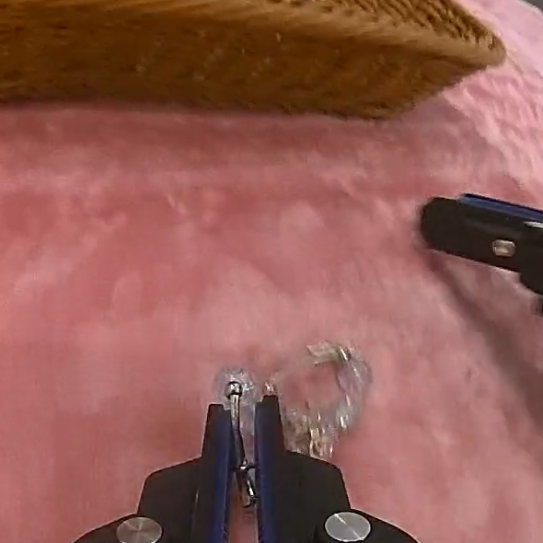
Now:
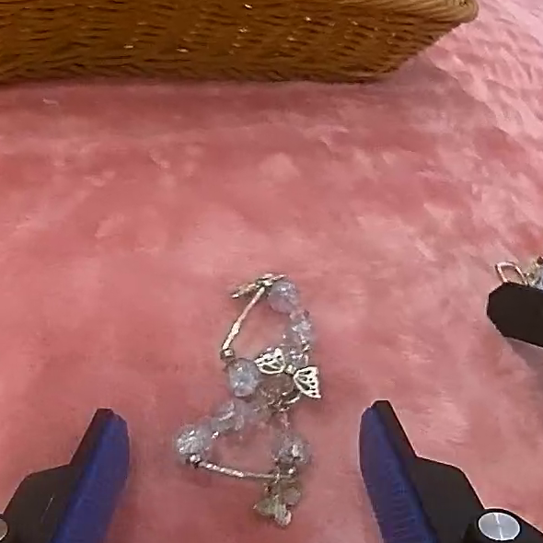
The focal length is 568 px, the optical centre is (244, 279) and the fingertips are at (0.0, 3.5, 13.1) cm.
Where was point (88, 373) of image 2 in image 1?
[104, 469]
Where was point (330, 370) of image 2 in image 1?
[362, 456]
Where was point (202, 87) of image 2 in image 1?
[215, 118]
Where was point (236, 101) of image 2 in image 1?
[253, 137]
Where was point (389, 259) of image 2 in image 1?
[416, 326]
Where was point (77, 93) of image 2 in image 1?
[82, 118]
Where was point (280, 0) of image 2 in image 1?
[314, 35]
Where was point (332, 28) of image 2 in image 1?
[360, 65]
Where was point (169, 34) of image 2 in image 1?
[187, 59]
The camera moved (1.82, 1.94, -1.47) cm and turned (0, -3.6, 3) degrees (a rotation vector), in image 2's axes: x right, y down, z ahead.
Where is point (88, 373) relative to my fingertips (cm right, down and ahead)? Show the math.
In image 1: (104, 469)
Lens distortion: noticeable, but triangulation still works here
Without the rotation = (104, 469) rotated by (0, 3.6, -3) degrees = (151, 473)
Shift in y = 473 - 373 = 100 px
Pixels from centre = 473 - 279 = 194 px
Depth = (focal length · move down - pixels from centre · move ahead) / shift = (568 · 1.94 - 194 · (-1.47)) / 100 = (1101.92 - (-285.18)) / 100 = 1387.1 / 100 = 13.9 cm
Right of the camera ≈ -3.9 cm
Down from the camera ≈ 2.4 cm
Offset = (right, down, depth) - fingertips = (-3.9, 2.4, 13.9) - (0.0, 3.5, 13.1) = (-3.9, -1.1, 0.8) cm
Between the fingers? maybe
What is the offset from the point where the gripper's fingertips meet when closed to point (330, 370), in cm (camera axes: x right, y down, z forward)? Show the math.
In image 1: (362, 456)
Lens distortion: too large to triangulate
Depth ≈ 15.5 cm
Right of the camera = (x - centre x) · depth / focal length = (330 - 244) · 15.5 / 568 = 2.3 cm
Down from the camera = (y - centre y) · depth / focal length = (370 - 279) · 15.5 / 568 = 2.5 cm
Offset = (right, down, depth) - fingertips = (2.3, 2.5, 15.5) - (0.0, 3.5, 13.1) = (2.3, -1.0, 2.4) cm
Between the fingers? no
